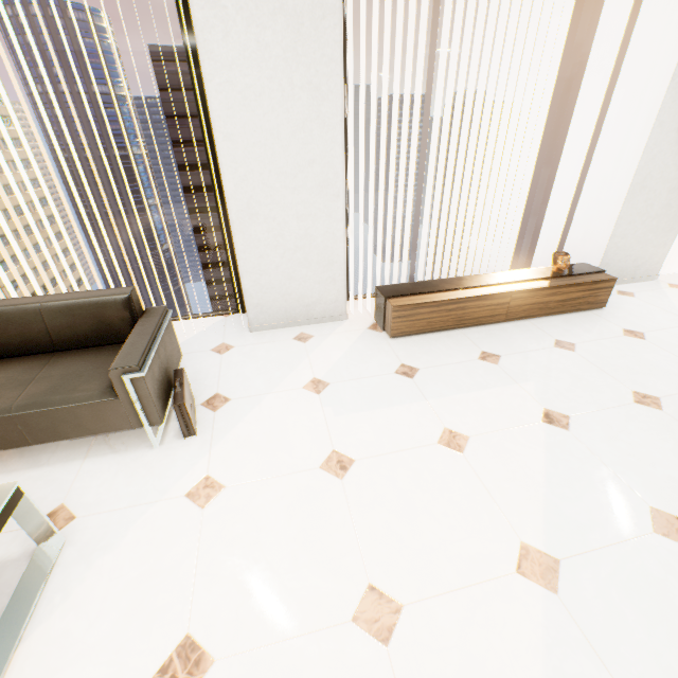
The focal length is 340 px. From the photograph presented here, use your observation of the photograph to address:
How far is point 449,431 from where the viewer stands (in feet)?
7.22

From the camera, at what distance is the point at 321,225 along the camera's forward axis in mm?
3012

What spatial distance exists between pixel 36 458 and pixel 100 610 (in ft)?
3.88

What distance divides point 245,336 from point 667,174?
15.3ft

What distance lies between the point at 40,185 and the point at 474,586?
9567cm

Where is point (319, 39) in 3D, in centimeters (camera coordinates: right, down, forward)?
(-14, -209, 237)

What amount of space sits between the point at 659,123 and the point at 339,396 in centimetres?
400

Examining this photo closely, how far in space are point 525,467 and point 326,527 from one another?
119cm

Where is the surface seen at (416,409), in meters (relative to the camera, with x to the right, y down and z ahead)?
(0.55, 0.50, 2.38)

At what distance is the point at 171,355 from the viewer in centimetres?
244

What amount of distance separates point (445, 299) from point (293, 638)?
261 centimetres

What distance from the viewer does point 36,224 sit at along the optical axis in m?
65.3

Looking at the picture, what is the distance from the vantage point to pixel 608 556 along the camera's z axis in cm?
154

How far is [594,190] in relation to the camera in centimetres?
386

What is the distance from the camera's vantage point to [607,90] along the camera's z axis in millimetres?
3449

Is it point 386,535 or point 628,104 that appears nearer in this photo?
point 386,535

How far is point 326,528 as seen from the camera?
66.4 inches

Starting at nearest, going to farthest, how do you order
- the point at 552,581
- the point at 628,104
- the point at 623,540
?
the point at 552,581 → the point at 623,540 → the point at 628,104

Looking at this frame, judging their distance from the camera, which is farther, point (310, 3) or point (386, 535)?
point (310, 3)

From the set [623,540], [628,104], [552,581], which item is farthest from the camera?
[628,104]

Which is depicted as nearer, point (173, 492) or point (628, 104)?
point (173, 492)

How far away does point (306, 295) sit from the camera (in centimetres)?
332

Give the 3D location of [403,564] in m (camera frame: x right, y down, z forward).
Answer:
(0.29, 1.02, 1.54)
